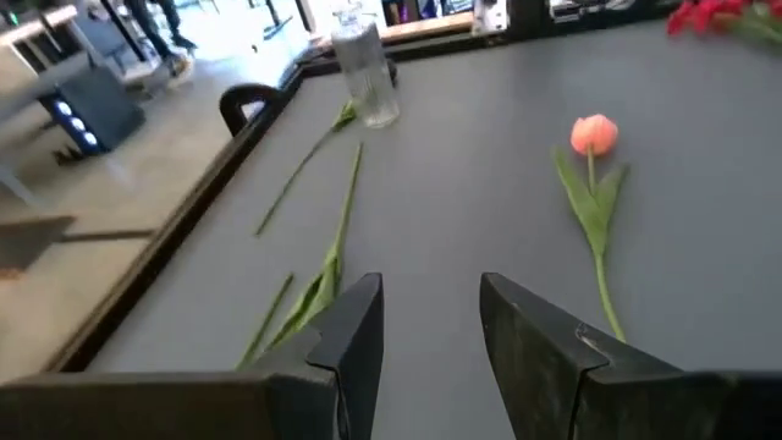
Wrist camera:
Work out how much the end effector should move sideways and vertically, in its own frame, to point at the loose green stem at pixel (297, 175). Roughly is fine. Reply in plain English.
The in-plane displacement from the gripper axis to the loose green stem at pixel (297, 175) amounts to 5 inches to the left and 2 inches down.

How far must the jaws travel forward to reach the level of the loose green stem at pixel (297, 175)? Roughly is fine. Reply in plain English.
The along-axis distance from the fingertips to the loose green stem at pixel (297, 175) works out to 14 inches.

